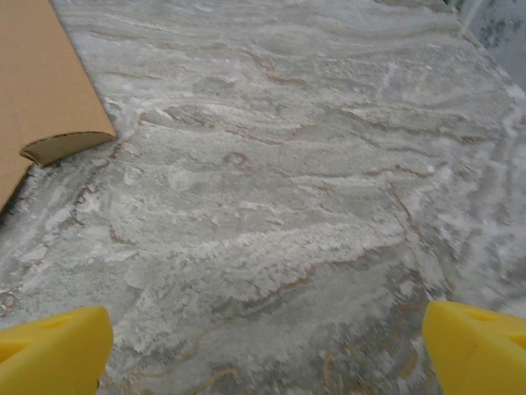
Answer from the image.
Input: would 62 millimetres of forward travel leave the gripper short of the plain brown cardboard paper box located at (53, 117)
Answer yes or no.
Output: yes
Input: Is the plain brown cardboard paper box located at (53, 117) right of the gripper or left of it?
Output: left
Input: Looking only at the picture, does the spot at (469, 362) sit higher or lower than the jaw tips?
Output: lower
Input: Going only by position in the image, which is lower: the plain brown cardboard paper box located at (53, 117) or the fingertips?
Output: the fingertips
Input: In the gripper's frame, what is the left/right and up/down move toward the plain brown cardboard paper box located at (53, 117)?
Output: 143 millimetres left, 29 millimetres up
